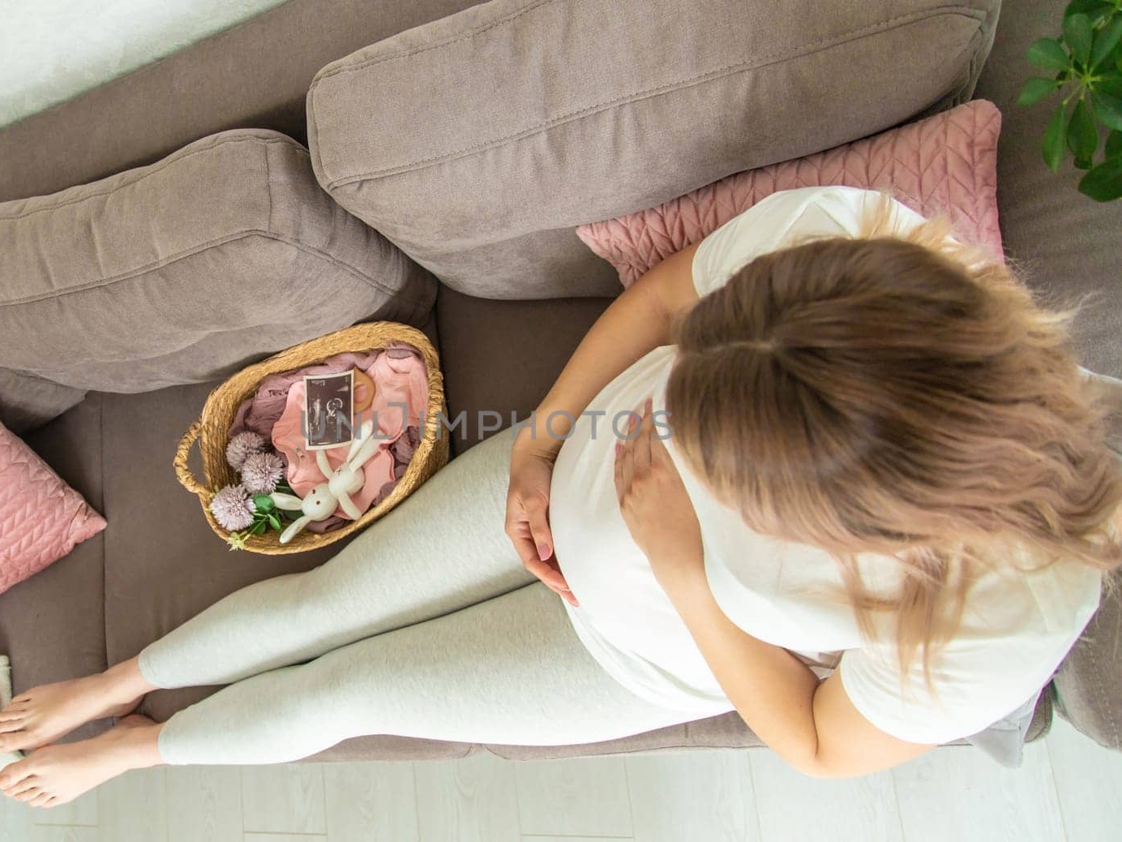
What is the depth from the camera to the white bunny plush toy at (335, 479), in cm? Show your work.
Edge pixels: (273, 503), (380, 444)
True size parallel to the image plane ≈ 21.2 cm
Apparent size = √((380 − 273)² + (503 − 444)²) = 122 px
Focal length ≈ 790 px
Distance from the camera = focal length × true size / apparent size = 790 × 21.2 / 122 = 137.3 cm
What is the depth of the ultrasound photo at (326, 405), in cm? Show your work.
Edge pixels: (328, 374), (329, 448)
True size parallel to the image plane ≈ 13.1 cm
Apparent size = √((329 − 328)² + (448 − 374)²) = 74 px
Distance from the camera = focal length × true size / apparent size = 790 × 13.1 / 74 = 139.9 cm
